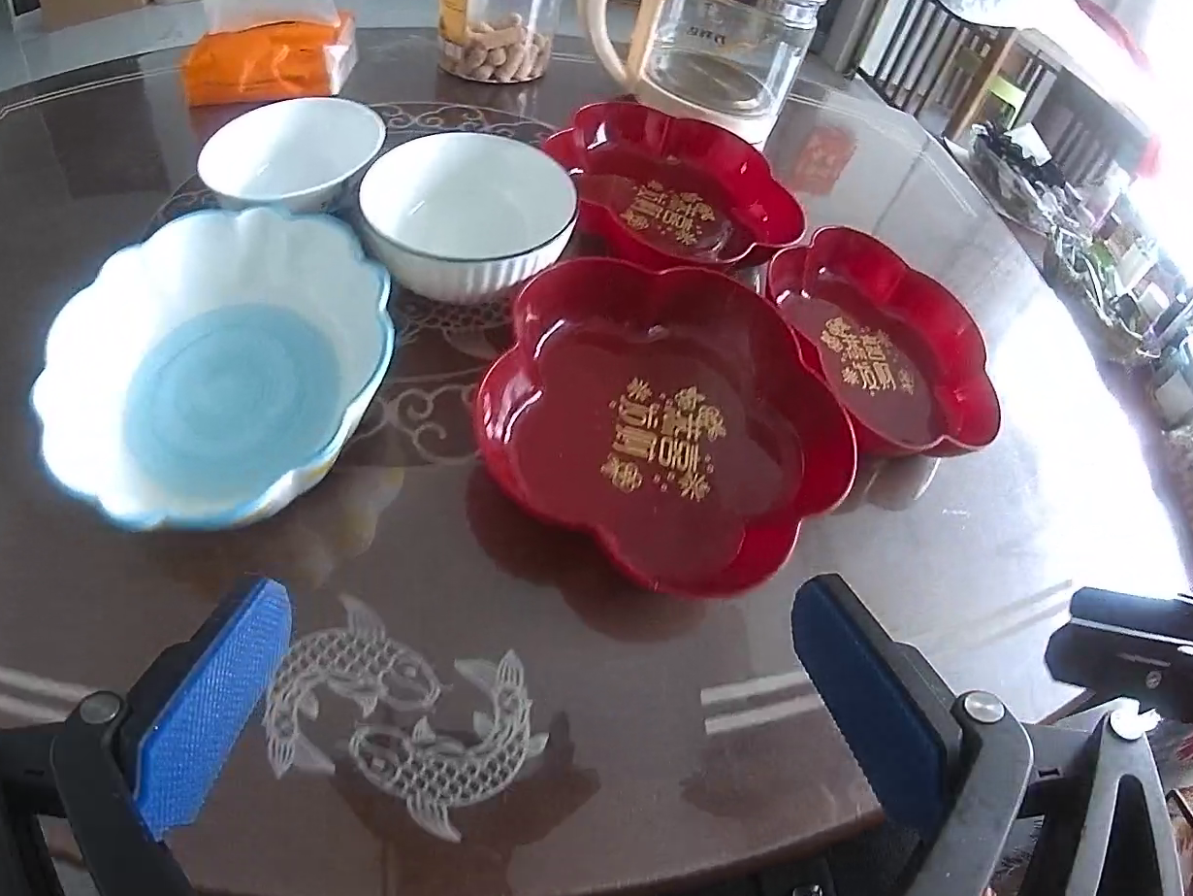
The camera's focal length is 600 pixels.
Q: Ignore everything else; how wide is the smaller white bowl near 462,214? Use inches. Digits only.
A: 4.3
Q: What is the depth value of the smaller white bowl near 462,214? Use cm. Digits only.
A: 32.0
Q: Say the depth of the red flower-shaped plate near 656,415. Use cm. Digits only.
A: 29.0
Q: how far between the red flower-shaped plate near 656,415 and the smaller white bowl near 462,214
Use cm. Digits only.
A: 15.3
